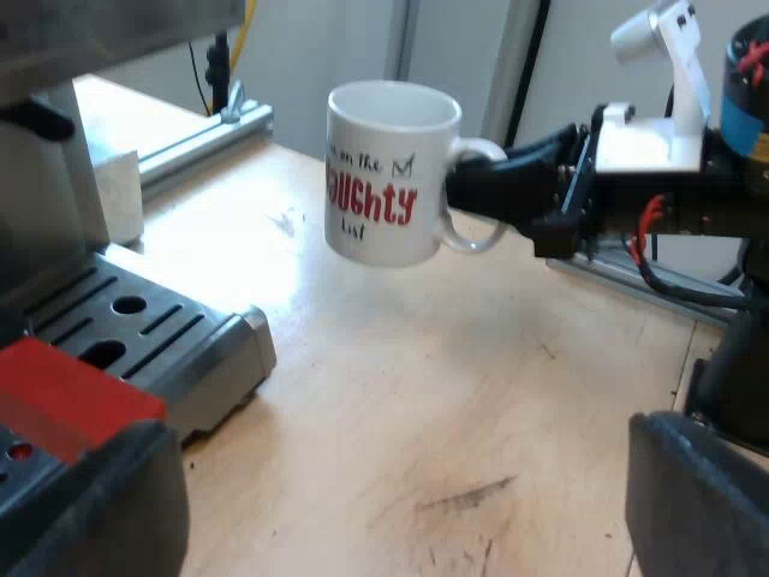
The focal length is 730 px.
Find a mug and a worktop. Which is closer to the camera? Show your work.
Mug: pixel (385, 180), depth ≈ 42.5 cm
Worktop: pixel (481, 397), depth ≈ 49.7 cm
Compare the depths: 42.5 < 49.7
Closer: mug
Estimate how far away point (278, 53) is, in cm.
151.1
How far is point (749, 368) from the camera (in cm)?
47.1
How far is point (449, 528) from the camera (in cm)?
40.7
